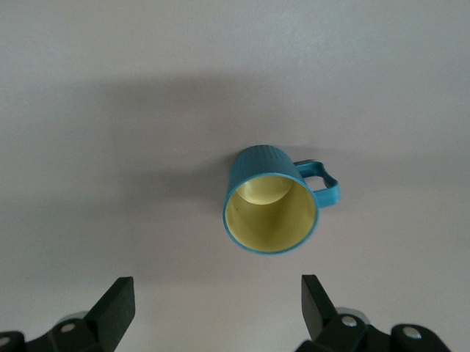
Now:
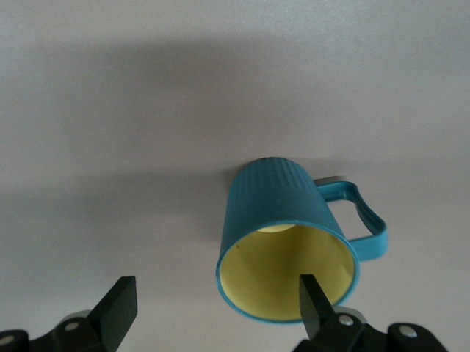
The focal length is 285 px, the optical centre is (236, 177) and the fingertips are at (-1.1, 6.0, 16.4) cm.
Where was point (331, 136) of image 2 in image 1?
[304, 130]
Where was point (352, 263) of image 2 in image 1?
[314, 210]
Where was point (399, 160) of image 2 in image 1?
[356, 148]
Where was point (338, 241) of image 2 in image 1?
[304, 191]
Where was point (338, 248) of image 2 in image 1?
[304, 197]
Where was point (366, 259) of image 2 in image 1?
[324, 206]
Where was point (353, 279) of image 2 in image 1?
[314, 222]
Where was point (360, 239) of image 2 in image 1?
[319, 190]
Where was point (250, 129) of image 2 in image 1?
[245, 124]
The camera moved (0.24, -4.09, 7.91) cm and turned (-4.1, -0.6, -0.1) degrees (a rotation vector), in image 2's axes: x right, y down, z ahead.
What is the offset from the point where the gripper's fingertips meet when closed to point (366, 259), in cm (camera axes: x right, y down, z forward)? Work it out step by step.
In image 1: (324, 206)
Lens distortion: small
Without the rotation = (324, 206) rotated by (4.1, 0.6, 0.1) degrees = (327, 186)
Shift in y = 186 - 259 = -73 px
Pixels from centre = 186 - 177 = 9 px
Depth = (focal length * move down - pixels from centre * move ahead) / shift = (285 * (-4.09) - 9 * 7.91) / (-73) = (-1165.65 - 71.19) / (-73) = -1236.84 / (-73) = 16.9 cm
Right of the camera = (x - centre x) * depth / focal length = (366 - 236) * 16.9 / 285 = 7.7 cm
Down from the camera = (y - centre y) * depth / focal length = (259 - 177) * 16.9 / 285 = 4.9 cm
Offset = (right, down, depth) - fingertips = (7.7, 4.9, 16.9) - (-1.1, 6.0, 16.4) = (8.8, -1.1, 0.5) cm
Between the fingers? no
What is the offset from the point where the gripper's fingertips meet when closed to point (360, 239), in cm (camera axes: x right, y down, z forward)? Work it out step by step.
In image 1: (319, 190)
Lens distortion: small
Without the rotation = (319, 190) rotated by (4.1, 0.6, 0.1) degrees = (322, 170)
Shift in y = 170 - 239 = -69 px
Pixels from centre = 170 - 177 = -7 px
Depth = (focal length * move down - pixels from centre * move ahead) / shift = (285 * (-4.09) - (-7) * 7.91) / (-69) = (-1165.65 - (-55.37)) / (-69) = -1110.28 / (-69) = 16.1 cm
Right of the camera = (x - centre x) * depth / focal length = (360 - 236) * 16.1 / 285 = 7.0 cm
Down from the camera = (y - centre y) * depth / focal length = (239 - 177) * 16.1 / 285 = 3.5 cm
Offset = (right, down, depth) - fingertips = (7.0, 3.5, 16.1) - (-1.1, 6.0, 16.4) = (8.1, -2.5, -0.3) cm
Between the fingers? no
